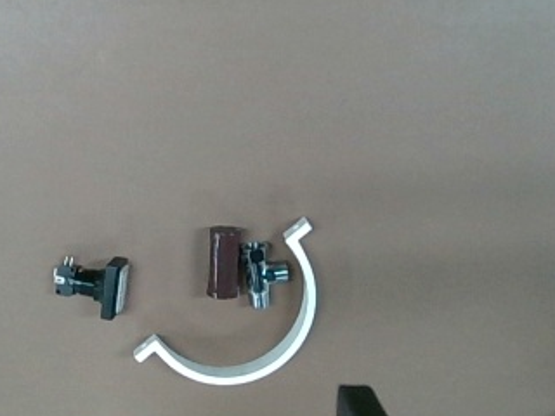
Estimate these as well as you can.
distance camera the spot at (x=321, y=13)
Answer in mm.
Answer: 593 mm.
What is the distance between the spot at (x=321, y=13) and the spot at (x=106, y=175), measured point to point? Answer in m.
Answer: 0.239 m.
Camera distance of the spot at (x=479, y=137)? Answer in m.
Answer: 0.635 m.
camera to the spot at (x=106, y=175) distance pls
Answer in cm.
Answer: 59.0 cm.
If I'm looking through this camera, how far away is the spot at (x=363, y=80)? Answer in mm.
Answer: 610 mm.
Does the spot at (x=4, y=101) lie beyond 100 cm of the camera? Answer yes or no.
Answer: No.
